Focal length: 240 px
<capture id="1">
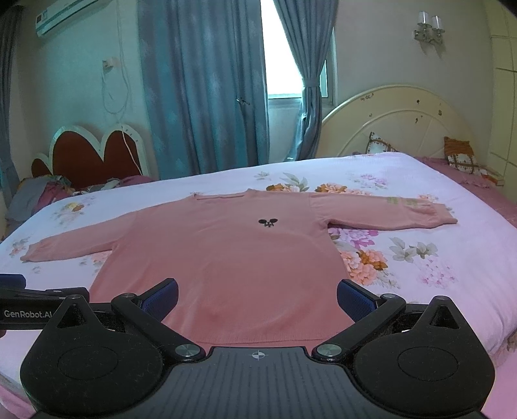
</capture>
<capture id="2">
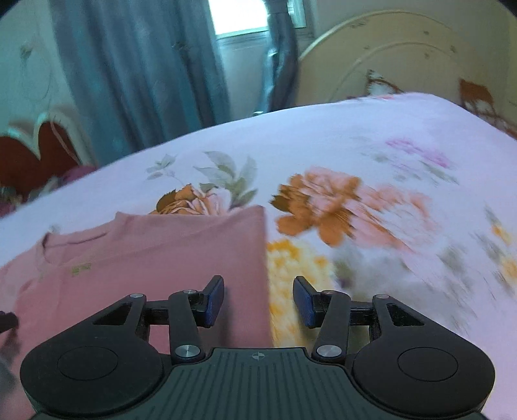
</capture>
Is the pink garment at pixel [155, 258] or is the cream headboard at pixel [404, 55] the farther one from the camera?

cream headboard

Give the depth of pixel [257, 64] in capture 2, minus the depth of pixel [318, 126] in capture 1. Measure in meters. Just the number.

-0.48

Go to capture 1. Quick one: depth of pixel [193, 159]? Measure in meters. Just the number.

1.68

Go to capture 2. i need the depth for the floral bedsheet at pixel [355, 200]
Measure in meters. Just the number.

0.23

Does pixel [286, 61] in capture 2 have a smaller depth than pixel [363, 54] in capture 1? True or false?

true

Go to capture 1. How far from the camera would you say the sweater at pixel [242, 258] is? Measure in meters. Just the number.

0.47

